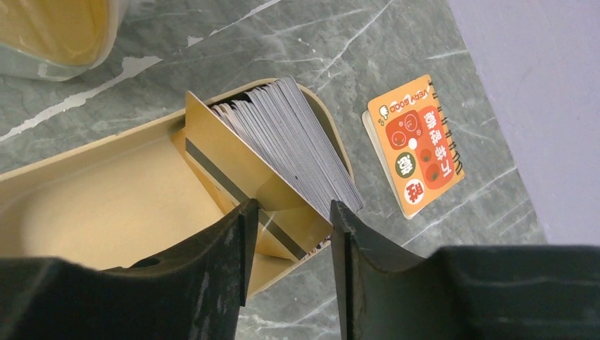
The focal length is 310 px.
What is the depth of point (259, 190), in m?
0.15
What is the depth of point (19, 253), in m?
0.15
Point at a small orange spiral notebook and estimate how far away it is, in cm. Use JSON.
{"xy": [409, 132], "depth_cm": 26.2}
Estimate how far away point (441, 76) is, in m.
0.30
